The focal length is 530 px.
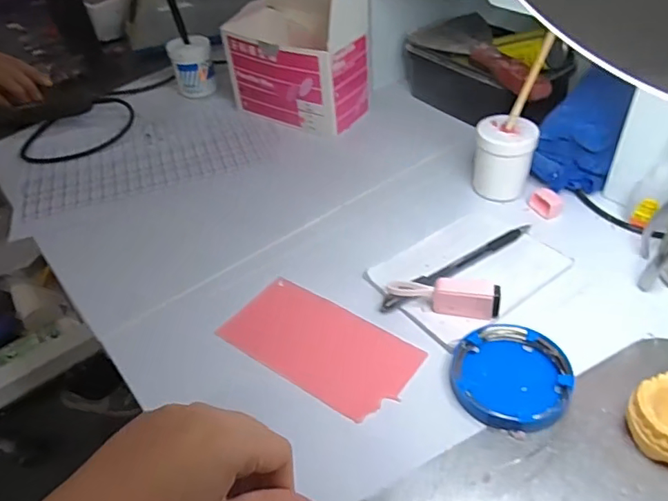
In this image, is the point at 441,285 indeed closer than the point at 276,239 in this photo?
Yes

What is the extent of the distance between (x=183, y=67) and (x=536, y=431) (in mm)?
618

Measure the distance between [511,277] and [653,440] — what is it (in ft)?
0.526

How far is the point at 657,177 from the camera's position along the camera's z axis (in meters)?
0.444

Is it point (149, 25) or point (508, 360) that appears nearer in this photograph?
point (508, 360)

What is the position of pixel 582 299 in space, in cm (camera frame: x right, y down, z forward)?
(19.8, 3.9, 41.1)

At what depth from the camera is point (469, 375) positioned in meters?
0.363

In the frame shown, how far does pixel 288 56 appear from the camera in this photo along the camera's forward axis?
0.584m

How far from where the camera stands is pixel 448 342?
385 mm

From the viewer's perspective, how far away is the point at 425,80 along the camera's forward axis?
0.675 meters

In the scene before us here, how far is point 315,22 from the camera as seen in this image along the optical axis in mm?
614

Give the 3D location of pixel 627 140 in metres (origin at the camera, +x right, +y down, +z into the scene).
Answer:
(0.265, -0.099, 0.464)

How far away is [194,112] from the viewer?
70.1cm

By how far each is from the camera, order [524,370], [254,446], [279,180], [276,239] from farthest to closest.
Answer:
1. [279,180]
2. [276,239]
3. [524,370]
4. [254,446]

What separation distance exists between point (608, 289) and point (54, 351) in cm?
58.0

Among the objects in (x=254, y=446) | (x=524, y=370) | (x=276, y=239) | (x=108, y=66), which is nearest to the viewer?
(x=254, y=446)

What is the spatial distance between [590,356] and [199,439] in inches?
11.09

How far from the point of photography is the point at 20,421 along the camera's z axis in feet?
1.927

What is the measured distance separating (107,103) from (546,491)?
67.5cm

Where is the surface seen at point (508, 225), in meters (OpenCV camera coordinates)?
(0.161, -0.023, 0.480)

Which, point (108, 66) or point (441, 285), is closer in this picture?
point (441, 285)

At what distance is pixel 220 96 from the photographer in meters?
0.747

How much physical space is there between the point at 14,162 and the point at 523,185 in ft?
1.897
